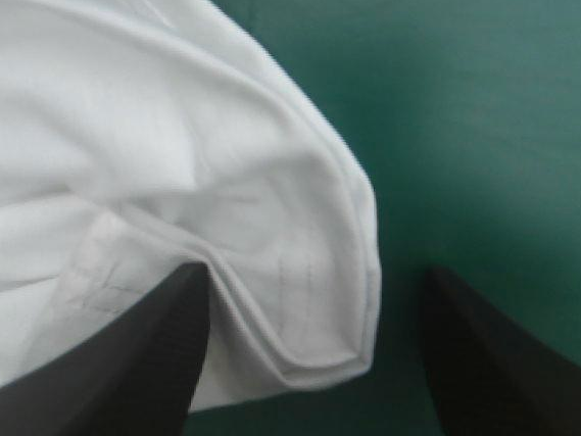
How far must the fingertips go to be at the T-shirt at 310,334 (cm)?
0.8 cm
